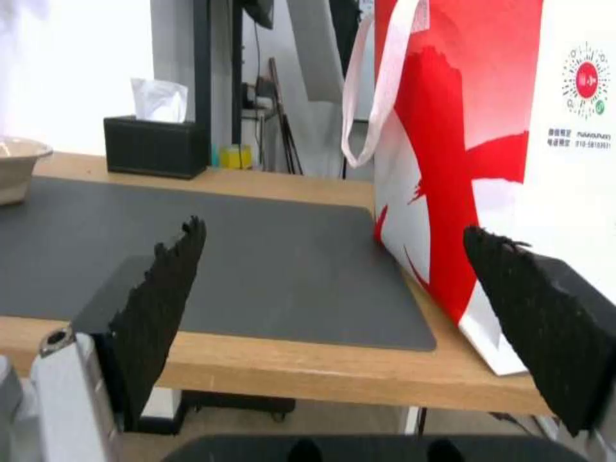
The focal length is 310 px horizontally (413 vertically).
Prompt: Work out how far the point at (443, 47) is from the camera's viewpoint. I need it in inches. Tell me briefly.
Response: The depth of the point at (443, 47) is 10.9 inches.

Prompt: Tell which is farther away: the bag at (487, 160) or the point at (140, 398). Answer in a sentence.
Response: Comparing the point at (140, 398) and the bag at (487, 160), the more distant object is the bag at (487, 160).

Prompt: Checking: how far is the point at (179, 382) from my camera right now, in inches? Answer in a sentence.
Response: The camera is separated from the point at (179, 382) by 10.8 inches.

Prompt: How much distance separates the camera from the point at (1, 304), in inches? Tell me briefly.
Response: The camera depth at the point at (1, 304) is 12.1 inches.

